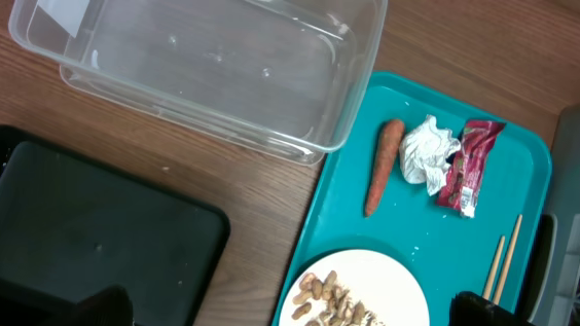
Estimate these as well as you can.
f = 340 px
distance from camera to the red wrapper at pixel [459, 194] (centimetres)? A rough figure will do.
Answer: 42
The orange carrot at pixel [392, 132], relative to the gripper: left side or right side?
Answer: right
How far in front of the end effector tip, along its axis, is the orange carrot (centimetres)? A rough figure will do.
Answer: 33
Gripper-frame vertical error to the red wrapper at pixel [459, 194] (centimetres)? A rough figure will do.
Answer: down 12
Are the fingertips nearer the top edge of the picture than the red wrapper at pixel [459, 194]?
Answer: no
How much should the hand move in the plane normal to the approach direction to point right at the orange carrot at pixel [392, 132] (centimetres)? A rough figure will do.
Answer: right 12; down 5
